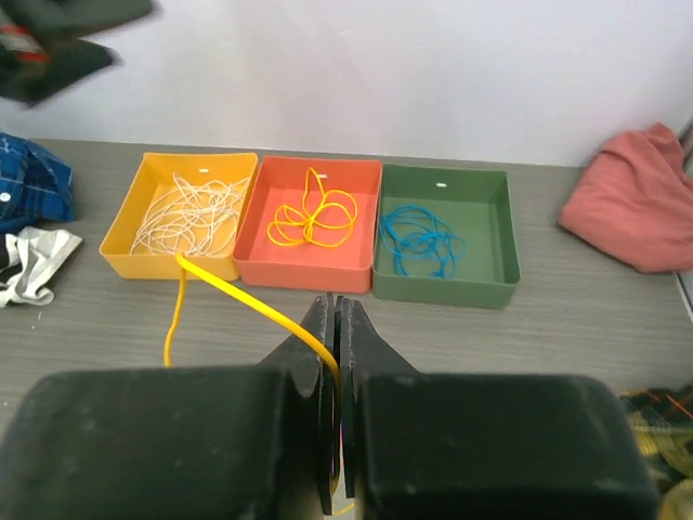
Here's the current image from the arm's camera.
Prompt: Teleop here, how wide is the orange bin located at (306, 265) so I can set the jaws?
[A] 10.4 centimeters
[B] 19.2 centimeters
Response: B

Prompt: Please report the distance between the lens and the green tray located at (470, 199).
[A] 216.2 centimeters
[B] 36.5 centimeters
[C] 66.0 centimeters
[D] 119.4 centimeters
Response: C

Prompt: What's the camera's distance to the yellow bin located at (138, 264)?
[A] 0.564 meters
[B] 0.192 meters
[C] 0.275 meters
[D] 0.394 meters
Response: A

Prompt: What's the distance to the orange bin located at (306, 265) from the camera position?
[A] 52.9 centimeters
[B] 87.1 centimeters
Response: A

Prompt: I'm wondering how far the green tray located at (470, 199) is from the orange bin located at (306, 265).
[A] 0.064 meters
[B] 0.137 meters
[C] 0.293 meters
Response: C

